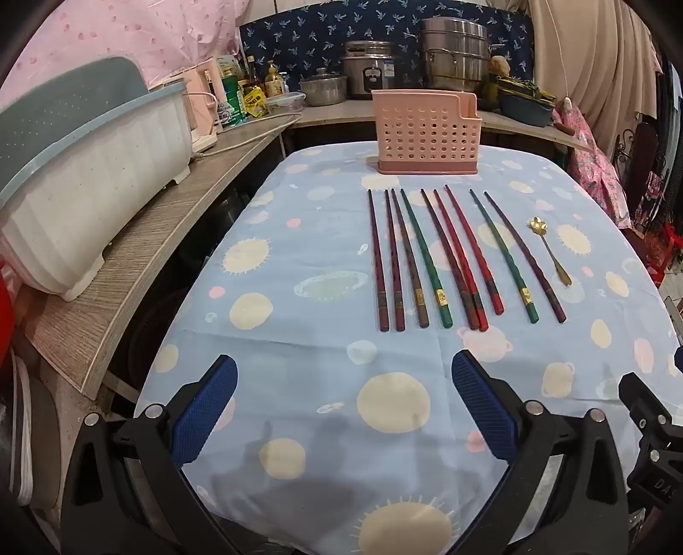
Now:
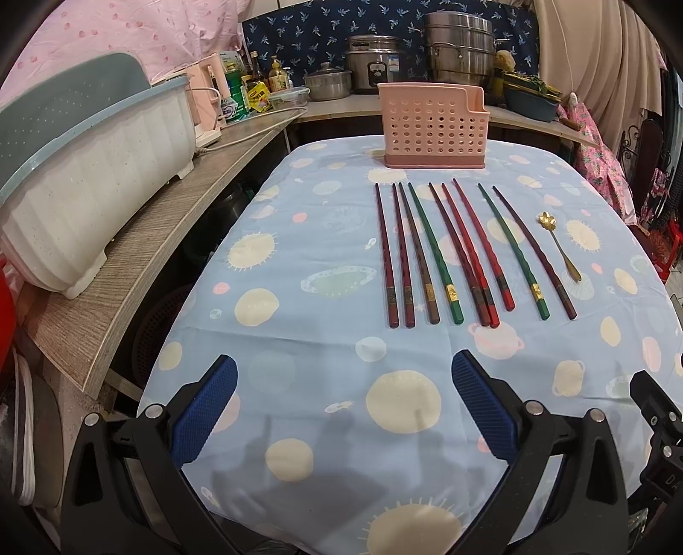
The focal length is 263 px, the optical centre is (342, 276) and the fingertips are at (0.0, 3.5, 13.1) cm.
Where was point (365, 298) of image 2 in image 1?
[356, 302]
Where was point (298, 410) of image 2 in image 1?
[292, 411]
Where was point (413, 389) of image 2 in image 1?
[402, 390]
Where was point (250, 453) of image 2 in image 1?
[249, 454]
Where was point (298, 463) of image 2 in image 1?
[291, 463]
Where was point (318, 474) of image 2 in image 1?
[311, 473]
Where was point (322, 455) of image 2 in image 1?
[315, 455]
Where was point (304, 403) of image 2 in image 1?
[296, 404]
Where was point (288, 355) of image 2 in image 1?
[281, 358]
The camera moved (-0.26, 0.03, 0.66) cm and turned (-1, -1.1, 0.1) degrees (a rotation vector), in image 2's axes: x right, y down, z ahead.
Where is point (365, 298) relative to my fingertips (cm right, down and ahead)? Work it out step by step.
In image 1: (356, 302)
Lens distortion: small
Corrected for the turn = (356, 302) rotated by (1, 1.1, -0.1) degrees = (361, 297)
Shift in x = 361 − 365 = -4 px, too small to triangulate
Depth ≈ 23.9 cm
Right of the camera = (x − centre x) × depth ÷ focal length = (365 − 342) × 23.9 ÷ 263 = 2.1 cm
Down from the camera = (y − centre y) × depth ÷ focal length = (298 − 276) × 23.9 ÷ 263 = 2.0 cm
From the fingertips = (right, down, depth) − fingertips = (2.1, 2.0, 23.9) − (0.0, 3.5, 13.1) = (2.1, -1.5, 10.8) cm
Is that point where the fingertips would close? no
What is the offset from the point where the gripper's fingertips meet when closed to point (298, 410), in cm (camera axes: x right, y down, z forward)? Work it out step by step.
In image 1: (292, 411)
Lens distortion: too large to triangulate
Depth ≈ 17.5 cm
Right of the camera ≈ -3.2 cm
Down from the camera ≈ 9.9 cm
From the fingertips = (right, down, depth) − fingertips = (-3.2, 9.9, 17.5) − (0.0, 3.5, 13.1) = (-3.2, 6.4, 4.4) cm
Is that point where the fingertips would close? no
